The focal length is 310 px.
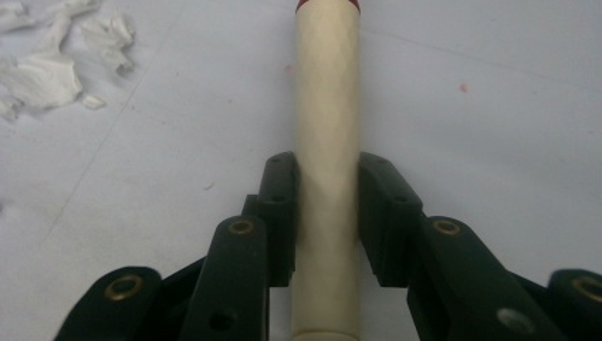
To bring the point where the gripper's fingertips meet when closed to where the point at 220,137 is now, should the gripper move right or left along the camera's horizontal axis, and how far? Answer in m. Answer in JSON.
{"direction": "left", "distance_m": 0.041}

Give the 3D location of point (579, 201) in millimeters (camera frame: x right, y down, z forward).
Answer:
(106, 11, 115)

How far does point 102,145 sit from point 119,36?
0.055 m

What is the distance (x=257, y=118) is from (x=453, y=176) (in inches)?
3.21

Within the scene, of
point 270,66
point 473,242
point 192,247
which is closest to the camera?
point 473,242

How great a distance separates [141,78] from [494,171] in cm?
15.3

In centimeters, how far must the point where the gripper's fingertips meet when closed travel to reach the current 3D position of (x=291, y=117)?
3.7

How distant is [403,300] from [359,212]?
0.136 feet

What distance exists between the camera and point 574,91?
12.9cm

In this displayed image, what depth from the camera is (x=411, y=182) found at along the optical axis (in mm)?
119

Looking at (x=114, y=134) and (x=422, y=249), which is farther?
(x=114, y=134)

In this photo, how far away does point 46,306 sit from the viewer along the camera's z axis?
0.109m

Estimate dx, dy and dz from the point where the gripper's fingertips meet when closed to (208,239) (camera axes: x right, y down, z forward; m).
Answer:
(-0.043, 0.017, 0.002)

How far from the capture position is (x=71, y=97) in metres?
0.133

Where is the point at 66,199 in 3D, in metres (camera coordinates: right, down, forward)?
(-0.092, 0.011, 0.120)

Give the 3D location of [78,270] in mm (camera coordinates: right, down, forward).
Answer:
(-81, 36, 112)

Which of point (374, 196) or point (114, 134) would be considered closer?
point (374, 196)

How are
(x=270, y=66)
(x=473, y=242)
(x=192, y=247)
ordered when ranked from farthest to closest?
(x=270, y=66) → (x=192, y=247) → (x=473, y=242)

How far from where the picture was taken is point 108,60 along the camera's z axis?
13.9 cm

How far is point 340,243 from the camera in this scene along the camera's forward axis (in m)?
0.087

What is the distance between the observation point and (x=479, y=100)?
129 mm

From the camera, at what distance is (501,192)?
4.60 inches

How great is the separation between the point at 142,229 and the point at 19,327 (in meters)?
0.051

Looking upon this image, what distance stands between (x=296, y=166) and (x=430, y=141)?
0.204 ft

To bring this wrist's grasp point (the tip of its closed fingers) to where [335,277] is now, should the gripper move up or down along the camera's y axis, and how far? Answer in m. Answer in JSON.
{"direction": "down", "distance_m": 0.021}

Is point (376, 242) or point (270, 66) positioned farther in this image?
point (270, 66)

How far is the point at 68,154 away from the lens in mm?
126
